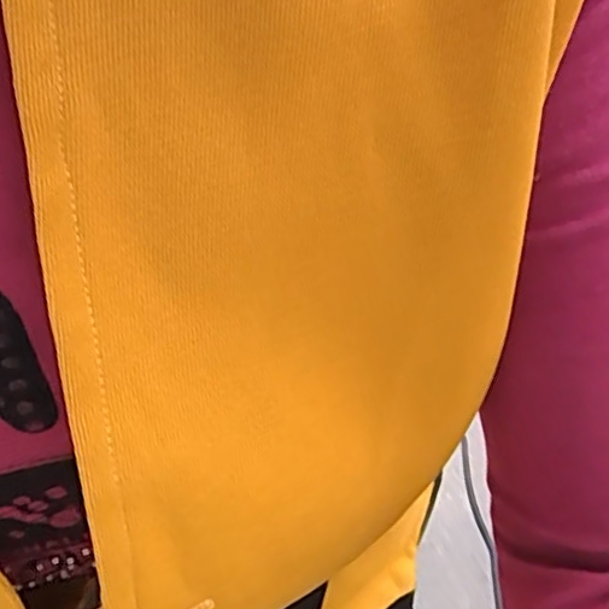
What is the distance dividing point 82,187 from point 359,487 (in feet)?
0.40

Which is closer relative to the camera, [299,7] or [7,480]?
[299,7]

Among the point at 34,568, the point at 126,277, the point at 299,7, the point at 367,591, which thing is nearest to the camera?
the point at 299,7

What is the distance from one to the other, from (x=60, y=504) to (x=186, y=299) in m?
0.07

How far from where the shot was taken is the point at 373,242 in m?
0.17

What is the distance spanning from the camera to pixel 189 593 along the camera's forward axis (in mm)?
203

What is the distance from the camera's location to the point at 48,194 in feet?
0.49

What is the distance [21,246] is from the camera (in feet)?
0.52

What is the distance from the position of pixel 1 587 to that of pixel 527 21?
0.624ft

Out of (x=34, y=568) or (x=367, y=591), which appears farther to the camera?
(x=367, y=591)

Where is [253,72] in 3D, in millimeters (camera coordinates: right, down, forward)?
(-9, -48, 142)

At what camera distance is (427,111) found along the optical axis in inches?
5.67

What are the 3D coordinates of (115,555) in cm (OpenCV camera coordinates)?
(-4.5, 6.1, 18.6)

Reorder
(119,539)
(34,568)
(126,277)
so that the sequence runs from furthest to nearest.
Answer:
(34,568) → (119,539) → (126,277)

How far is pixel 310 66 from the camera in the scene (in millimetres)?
142

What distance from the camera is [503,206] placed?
0.511ft

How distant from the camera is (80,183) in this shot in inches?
5.93

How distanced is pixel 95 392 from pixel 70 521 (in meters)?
0.05

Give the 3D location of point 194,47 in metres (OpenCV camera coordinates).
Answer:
(-0.021, -0.051, 0.139)

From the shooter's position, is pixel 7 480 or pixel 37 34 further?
pixel 7 480

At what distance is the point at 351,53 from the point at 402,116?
0.056 feet

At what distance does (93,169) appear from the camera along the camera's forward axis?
15.0 cm
